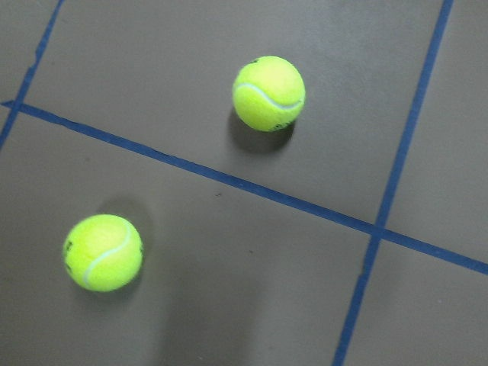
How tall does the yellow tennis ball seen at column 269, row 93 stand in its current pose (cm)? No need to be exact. It stands 7cm high.
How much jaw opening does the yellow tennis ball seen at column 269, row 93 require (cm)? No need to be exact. 6cm or so.
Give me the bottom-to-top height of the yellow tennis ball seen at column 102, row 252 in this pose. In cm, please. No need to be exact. It stands 7cm high.
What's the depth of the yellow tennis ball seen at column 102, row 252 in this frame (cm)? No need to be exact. 29cm or so.
